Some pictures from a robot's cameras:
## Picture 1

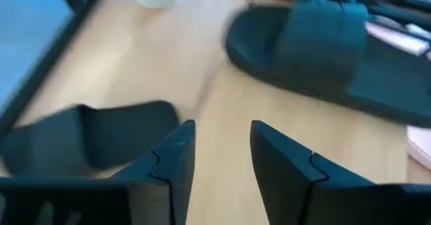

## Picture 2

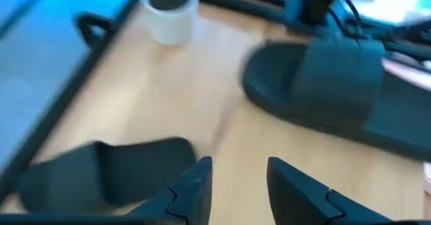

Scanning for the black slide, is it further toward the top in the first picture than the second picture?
yes

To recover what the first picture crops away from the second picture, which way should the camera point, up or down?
up

